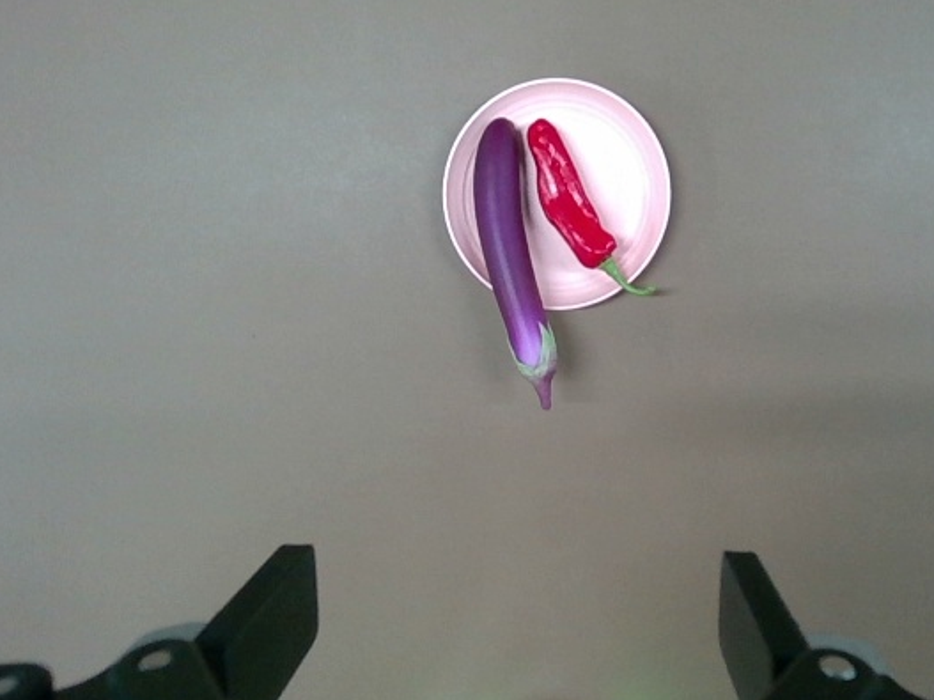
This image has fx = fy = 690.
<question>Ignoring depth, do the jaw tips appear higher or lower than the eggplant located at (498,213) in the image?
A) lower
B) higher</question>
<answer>A)</answer>
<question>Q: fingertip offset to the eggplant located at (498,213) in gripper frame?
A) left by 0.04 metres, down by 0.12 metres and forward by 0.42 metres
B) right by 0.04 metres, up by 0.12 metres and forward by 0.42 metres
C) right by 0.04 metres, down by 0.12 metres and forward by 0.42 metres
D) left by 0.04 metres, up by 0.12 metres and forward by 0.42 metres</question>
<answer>D)</answer>
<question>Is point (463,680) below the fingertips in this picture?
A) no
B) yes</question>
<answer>B)</answer>
